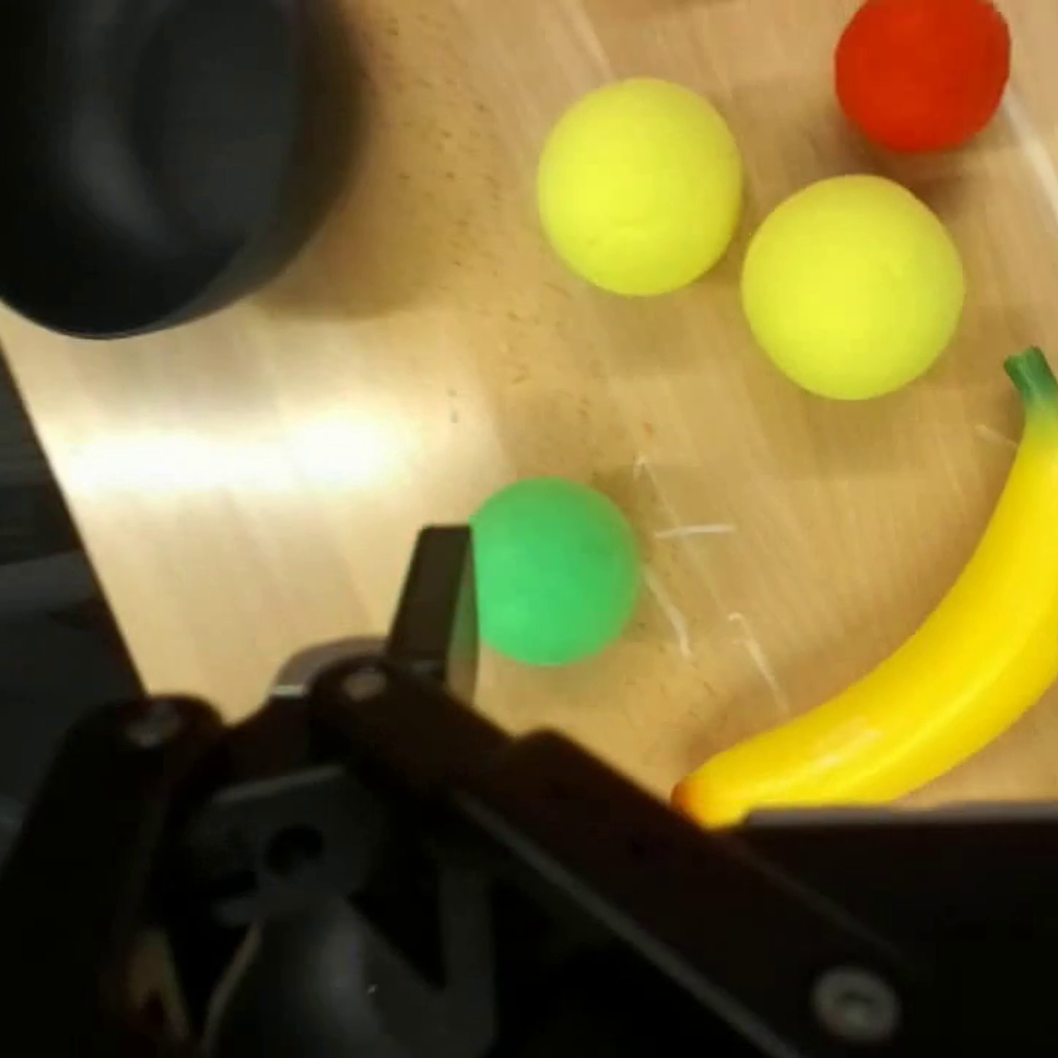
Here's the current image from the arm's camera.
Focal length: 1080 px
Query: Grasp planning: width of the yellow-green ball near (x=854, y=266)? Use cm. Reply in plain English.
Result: I'd say 5.3 centimetres.
